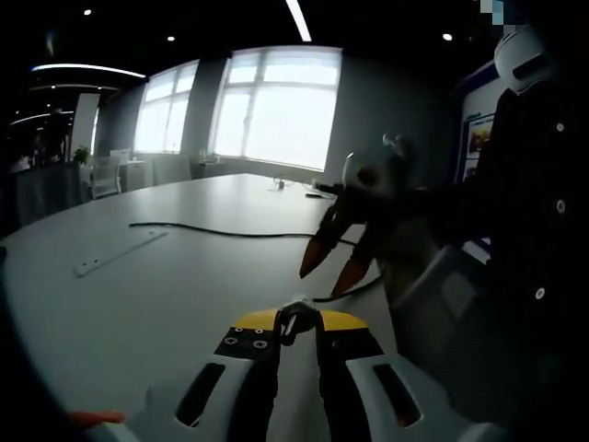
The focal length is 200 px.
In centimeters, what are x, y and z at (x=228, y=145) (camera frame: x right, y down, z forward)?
(-101.2, -113.5, 257.3)

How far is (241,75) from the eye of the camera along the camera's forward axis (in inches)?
88.06

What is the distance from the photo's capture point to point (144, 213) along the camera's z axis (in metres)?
0.55

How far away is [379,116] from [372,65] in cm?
74.8

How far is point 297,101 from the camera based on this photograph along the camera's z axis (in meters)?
2.16

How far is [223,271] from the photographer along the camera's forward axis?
36.6 cm

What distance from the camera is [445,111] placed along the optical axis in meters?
1.59

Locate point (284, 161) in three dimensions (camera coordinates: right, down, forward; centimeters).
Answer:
(-16.7, -79.4, 241.4)

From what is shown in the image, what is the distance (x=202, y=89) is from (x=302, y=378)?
362.3 cm

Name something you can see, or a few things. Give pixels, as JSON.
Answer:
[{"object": "cable gland", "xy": [296, 314]}]

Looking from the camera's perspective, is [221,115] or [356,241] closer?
[356,241]

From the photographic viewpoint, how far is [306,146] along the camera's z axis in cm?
228.8

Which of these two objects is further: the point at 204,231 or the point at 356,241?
the point at 356,241

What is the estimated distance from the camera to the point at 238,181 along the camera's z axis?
4.759 feet

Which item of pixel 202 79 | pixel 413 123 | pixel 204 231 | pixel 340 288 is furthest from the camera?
pixel 202 79

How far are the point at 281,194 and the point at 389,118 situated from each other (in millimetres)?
1705

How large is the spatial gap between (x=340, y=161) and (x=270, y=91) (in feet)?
4.56

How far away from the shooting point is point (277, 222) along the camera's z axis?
70.8 cm
